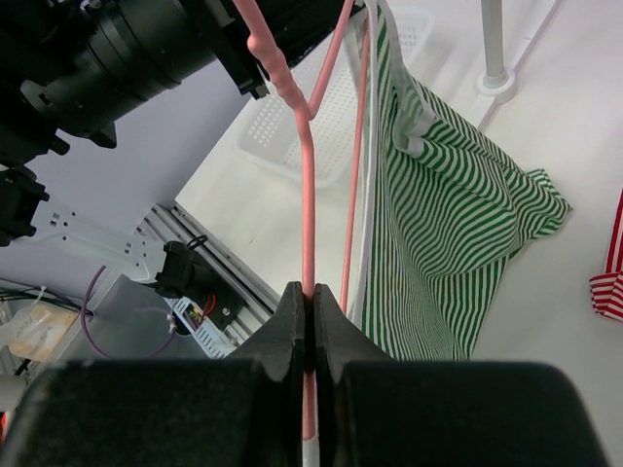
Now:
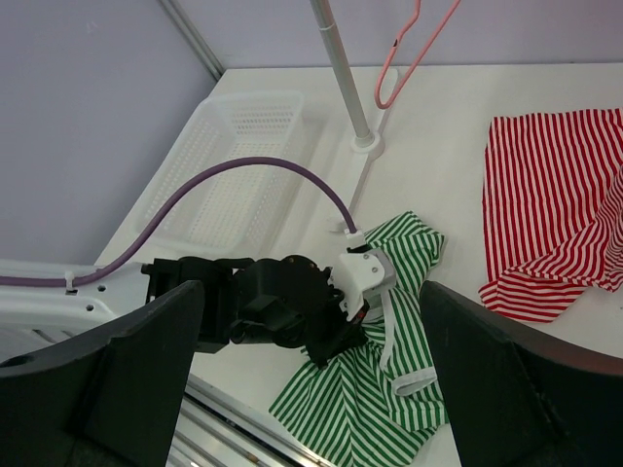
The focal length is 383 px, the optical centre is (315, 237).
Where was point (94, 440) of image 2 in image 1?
on the gripper
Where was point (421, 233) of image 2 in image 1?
[537, 200]
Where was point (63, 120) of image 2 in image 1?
hidden
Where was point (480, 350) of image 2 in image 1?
on the gripper
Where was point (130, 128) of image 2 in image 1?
hidden
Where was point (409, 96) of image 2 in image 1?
[565, 27]
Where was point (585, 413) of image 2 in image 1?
on the gripper
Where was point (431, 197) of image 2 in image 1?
[561, 159]
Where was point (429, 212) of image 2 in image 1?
[553, 177]
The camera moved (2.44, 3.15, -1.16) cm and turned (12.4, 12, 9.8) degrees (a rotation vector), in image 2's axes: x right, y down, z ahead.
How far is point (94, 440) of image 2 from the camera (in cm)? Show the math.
Same point in image 1: it moves with the camera, so can't triangulate
Estimated depth ≈ 7.5 cm
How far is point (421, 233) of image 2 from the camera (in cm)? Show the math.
Same point in image 1: (537, 200)
Lens distortion: small
Corrected for the turn = (537, 200) rotated by (-12.4, -12, -9.8) degrees = (438, 255)
Parallax in y = 255 - 233 = 22 px
Pixels from centre = 255 - 237 = 18 px
Depth = (focal length * move down - pixels from centre * move ahead) / parallax = (383 * 3.15 - 18 * (-1.16)) / 22 = (1206.45 - (-20.88)) / 22 = 1227.33 / 22 = 55.8 cm
